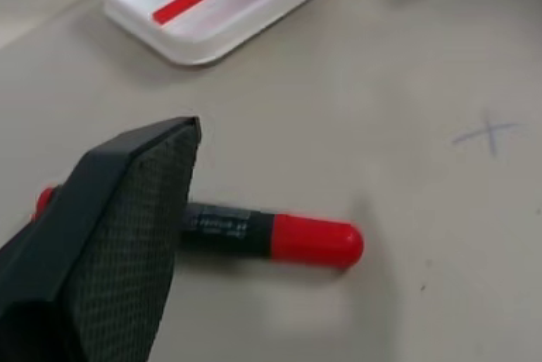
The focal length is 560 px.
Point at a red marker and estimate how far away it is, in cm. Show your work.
Pixel: (230, 231)
Endpoints: (270, 257), (275, 213)
Size in the image = √((275 − 270)² + (257 − 213)²) = 44 px
Actual size ≈ 1.6 cm
Distance from the camera = focal length × actual size ÷ size in the image = 560 × 1.6 ÷ 44 = 20.4 cm
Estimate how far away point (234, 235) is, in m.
0.203
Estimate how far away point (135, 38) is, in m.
0.285
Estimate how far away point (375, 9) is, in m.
0.300
